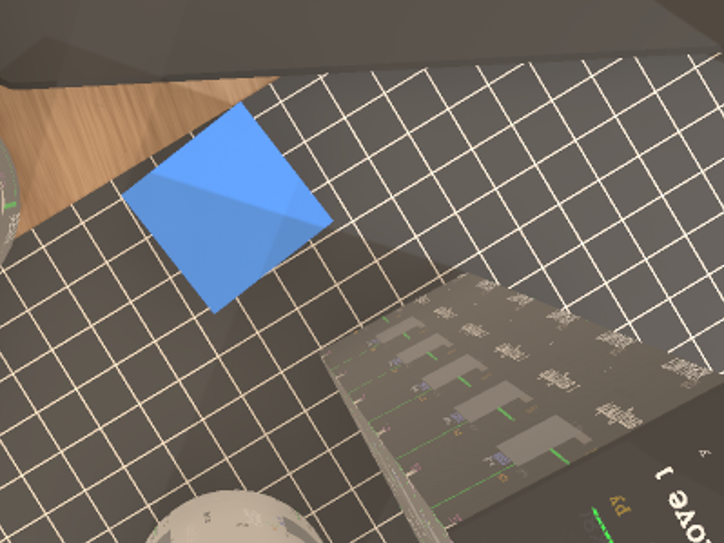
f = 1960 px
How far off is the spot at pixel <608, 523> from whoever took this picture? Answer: 34.6 cm
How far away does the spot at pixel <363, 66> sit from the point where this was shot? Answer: 63.5 cm
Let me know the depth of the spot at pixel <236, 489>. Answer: 65.1 cm
